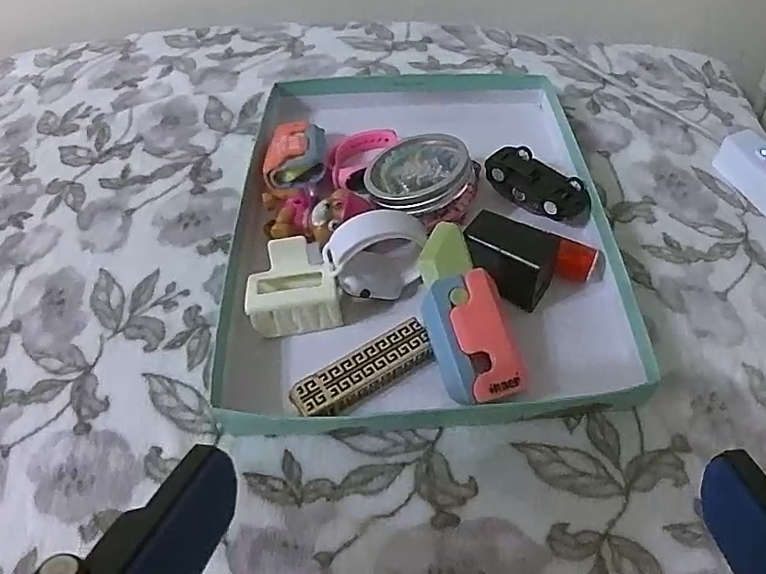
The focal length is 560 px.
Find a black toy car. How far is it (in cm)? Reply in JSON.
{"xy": [536, 180], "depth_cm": 37.5}
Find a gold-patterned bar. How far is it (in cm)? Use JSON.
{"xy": [363, 368], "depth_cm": 28.7}
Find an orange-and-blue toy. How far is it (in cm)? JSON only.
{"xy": [480, 345], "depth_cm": 28.7}
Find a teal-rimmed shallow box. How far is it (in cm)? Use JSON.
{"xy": [233, 299], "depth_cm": 31.5}
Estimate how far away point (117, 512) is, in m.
0.238
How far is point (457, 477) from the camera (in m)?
0.272
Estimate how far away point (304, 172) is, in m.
0.368
